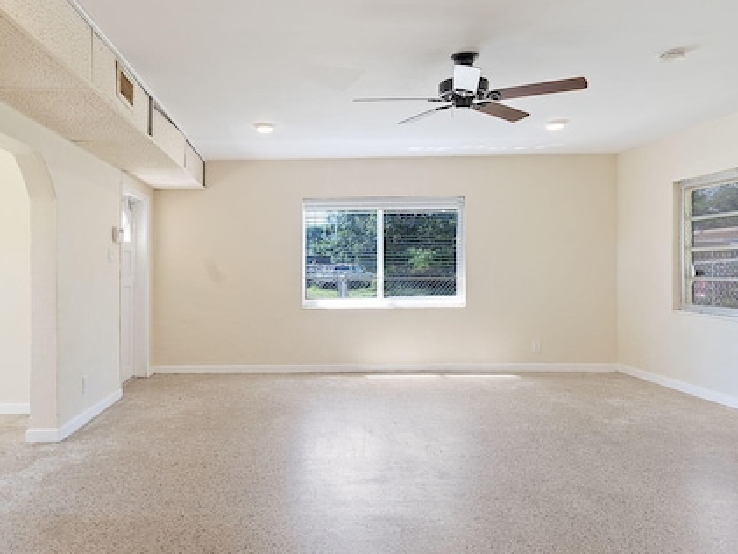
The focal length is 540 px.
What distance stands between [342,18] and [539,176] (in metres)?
4.06

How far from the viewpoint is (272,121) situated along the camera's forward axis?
186 inches

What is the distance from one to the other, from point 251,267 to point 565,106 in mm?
3664

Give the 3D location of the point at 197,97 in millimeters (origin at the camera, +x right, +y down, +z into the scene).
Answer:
(-1272, -1319, 4060)

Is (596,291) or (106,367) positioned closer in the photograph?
(106,367)

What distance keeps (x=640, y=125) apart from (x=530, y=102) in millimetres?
1390

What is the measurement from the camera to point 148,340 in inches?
238

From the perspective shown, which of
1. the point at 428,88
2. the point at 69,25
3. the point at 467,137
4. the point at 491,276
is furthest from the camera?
the point at 491,276

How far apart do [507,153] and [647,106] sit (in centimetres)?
186

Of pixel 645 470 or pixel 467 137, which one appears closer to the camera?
pixel 645 470

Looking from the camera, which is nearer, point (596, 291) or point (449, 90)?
point (449, 90)

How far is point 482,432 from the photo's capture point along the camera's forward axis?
3.87 metres

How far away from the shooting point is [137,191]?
564 centimetres

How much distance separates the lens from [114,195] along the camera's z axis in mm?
4733

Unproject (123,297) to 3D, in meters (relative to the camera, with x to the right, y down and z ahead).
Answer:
(-2.63, 0.22, 5.72)

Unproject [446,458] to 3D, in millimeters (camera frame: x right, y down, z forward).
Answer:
(474, 1122, 3289)

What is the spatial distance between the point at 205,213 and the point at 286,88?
2778 mm

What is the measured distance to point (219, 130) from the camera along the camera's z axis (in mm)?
4966

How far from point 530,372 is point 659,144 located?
2.71 meters

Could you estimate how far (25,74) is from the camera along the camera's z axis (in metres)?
2.54

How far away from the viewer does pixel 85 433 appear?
148 inches

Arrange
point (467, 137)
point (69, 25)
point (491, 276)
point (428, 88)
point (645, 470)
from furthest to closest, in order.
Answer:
point (491, 276), point (467, 137), point (428, 88), point (645, 470), point (69, 25)

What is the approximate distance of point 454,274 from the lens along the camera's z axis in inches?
253
